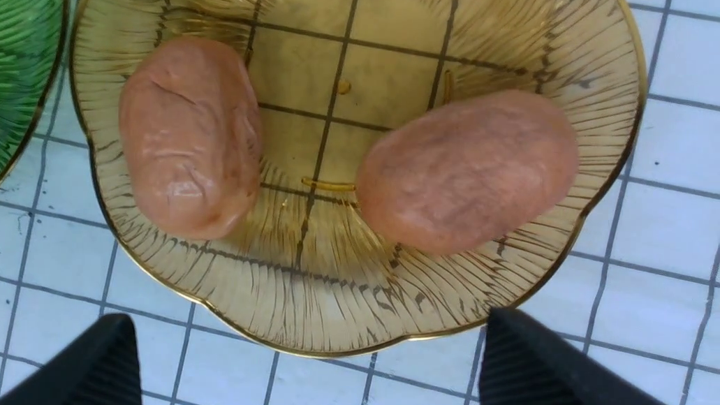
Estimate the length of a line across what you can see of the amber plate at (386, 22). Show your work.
Real size ≈ 24.5 cm
Opposite edges: (89, 143), (632, 143)
Size in pixels = 632 - 89 = 543 px
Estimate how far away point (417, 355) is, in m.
0.32
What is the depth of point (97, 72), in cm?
31.0
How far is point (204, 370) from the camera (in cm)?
33.6
